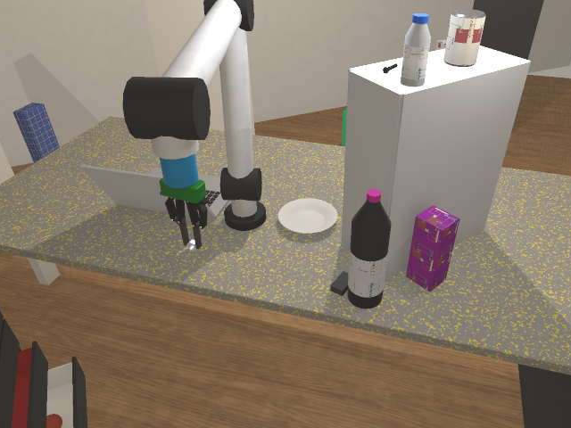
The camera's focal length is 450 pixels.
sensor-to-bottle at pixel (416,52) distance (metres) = 0.86
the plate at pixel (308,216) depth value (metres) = 1.40
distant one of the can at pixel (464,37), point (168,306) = point (168,306)
